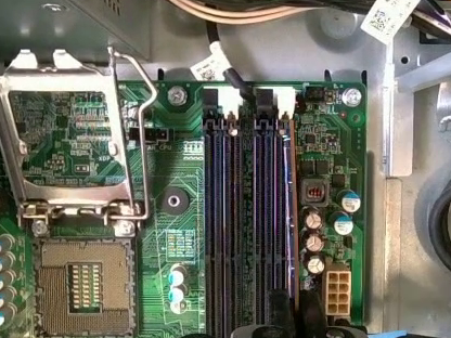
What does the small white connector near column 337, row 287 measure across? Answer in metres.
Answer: 0.011 metres
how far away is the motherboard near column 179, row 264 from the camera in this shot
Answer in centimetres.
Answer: 18.0 centimetres
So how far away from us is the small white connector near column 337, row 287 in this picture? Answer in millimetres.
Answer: 172 millimetres
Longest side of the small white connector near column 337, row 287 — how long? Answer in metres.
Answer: 0.021 metres
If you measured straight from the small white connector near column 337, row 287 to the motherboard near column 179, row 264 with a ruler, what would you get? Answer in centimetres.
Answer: 6.6 centimetres
